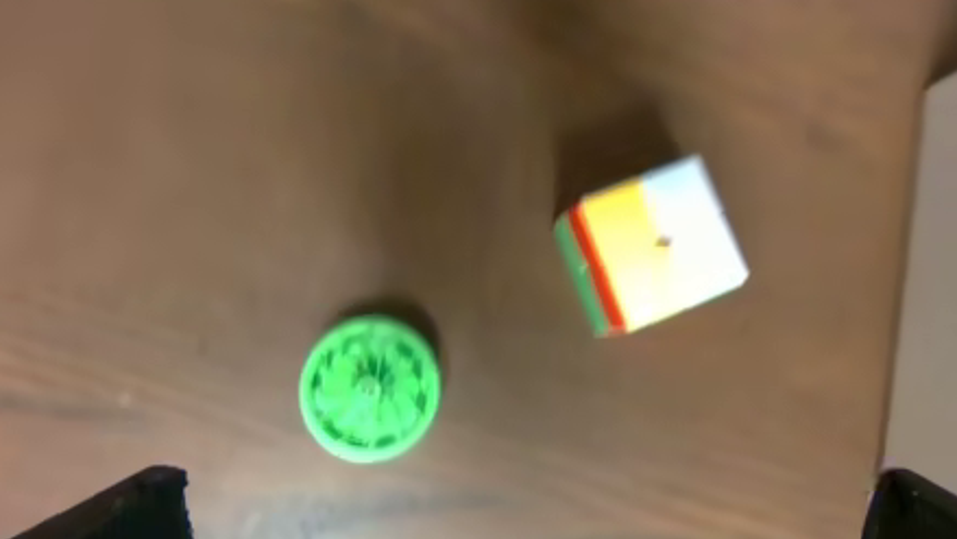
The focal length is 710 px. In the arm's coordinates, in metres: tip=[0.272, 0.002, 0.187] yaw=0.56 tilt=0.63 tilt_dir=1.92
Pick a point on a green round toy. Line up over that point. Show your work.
Green round toy: pixel (369, 382)
Where the gripper would land: (437, 416)
Offset right in the picture ≈ -0.026 m
Offset up in the picture ≈ 0.014 m
Picture right, in the arm's axes = (cos(yaw), sin(yaw)) = (cos(0.56), sin(0.56)) = (0.847, 0.531)
Picture up, in the arm's axes = (-sin(yaw), cos(yaw)) = (-0.531, 0.847)
Move = offset right * picture right + offset up * picture up = -0.026 * (0.847, 0.531) + 0.014 * (-0.531, 0.847) = (-0.029, -0.002) m
Target = tip + move = (0.272, 0.002) + (-0.029, -0.002) = (0.243, 0.000) m
Distance to move = sqrt((-0.029)^2 + (-0.002)^2) = 0.029 m
Lined up before the move (within 0.02 m)? 0.029 >= 0.02, so no
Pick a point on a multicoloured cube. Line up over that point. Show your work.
Multicoloured cube: pixel (646, 241)
Where the gripper would land: (437, 416)
Offset right in the picture ≈ 0.070 m
Offset up in the picture ≈ 0.065 m
Picture right, in the arm's axes = (cos(yaw), sin(yaw)) = (cos(0.56), sin(0.56)) = (0.847, 0.531)
Picture up, in the arm's axes = (-sin(yaw), cos(yaw)) = (-0.531, 0.847)
Move = offset right * picture right + offset up * picture up = 0.070 * (0.847, 0.531) + 0.065 * (-0.531, 0.847) = (0.025, 0.092) m
Target = tip + move = (0.272, 0.002) + (0.025, 0.092) = (0.297, 0.094) m
Distance to move = sqrt(0.025^2 + 0.092^2) = 0.095 m
Lined up before the move (within 0.02 m)? 0.095 >= 0.02, so no
